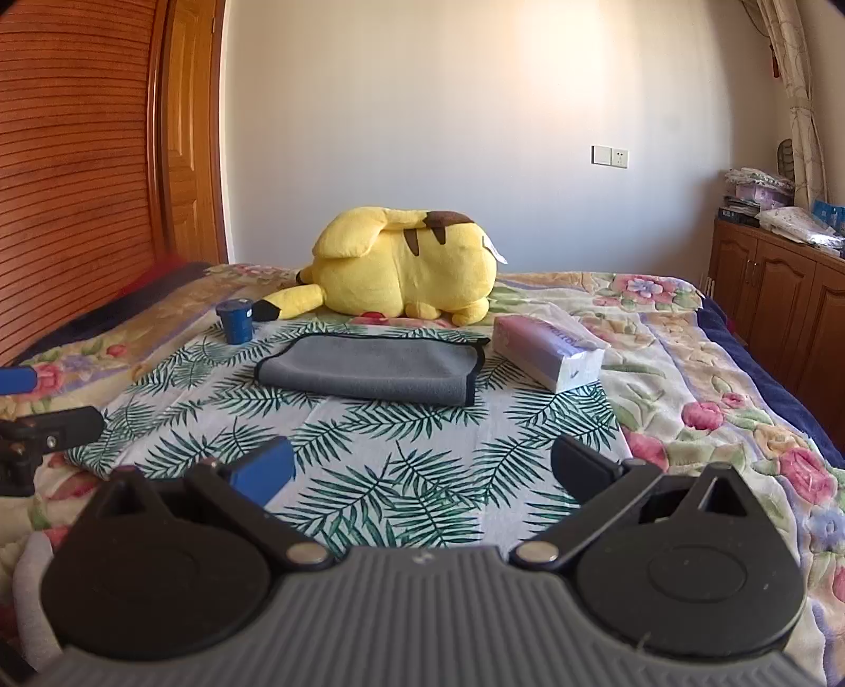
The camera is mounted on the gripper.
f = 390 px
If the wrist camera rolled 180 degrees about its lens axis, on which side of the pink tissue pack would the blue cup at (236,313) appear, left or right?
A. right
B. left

A

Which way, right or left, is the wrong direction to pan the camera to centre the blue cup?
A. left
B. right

B

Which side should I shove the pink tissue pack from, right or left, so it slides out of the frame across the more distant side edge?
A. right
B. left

A

